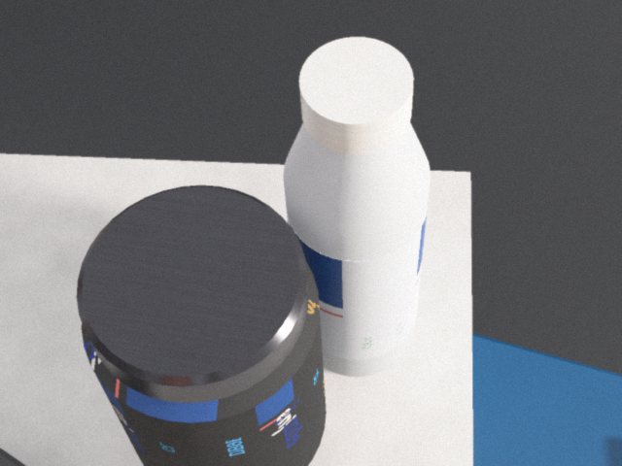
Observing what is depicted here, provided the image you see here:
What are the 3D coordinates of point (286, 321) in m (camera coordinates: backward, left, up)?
(-0.274, 0.007, -0.024)

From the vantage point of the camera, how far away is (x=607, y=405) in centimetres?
36.9

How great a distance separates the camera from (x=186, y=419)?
28.0 cm

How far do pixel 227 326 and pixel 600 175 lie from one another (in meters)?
0.556

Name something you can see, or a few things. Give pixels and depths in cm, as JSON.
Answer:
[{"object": "jar", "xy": [206, 330], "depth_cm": 27.3}]

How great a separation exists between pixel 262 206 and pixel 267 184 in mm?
132

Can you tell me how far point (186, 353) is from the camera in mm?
269

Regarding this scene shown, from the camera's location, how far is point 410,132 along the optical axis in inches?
11.30

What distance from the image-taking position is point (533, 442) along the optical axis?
0.362 metres

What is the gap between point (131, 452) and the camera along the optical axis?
0.365m

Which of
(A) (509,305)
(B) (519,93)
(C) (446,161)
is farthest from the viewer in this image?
(A) (509,305)

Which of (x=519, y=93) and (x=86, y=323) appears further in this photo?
(x=519, y=93)

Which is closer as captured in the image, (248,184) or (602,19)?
(248,184)

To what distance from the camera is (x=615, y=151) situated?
0.742 meters

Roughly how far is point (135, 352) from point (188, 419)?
1.00 inches

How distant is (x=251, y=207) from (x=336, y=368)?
102 mm

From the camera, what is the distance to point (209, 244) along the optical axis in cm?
28.7

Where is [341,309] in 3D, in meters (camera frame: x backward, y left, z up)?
(-0.333, -0.010, -0.025)
